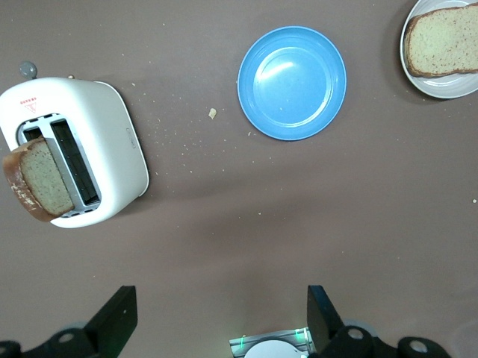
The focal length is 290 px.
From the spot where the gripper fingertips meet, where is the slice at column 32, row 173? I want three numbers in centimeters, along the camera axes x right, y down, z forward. -25.9, -7.4, 20.5
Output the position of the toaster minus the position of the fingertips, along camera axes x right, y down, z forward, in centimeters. -21.4, -15.2, 24.2
